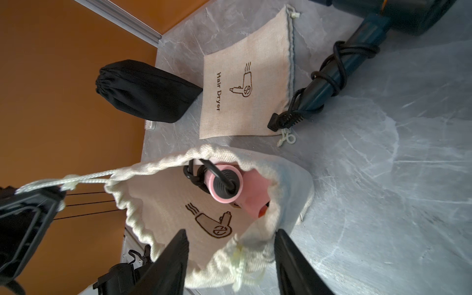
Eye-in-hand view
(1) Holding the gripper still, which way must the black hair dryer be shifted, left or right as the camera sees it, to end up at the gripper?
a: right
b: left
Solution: b
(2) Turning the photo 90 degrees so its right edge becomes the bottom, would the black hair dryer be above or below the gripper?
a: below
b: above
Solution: a
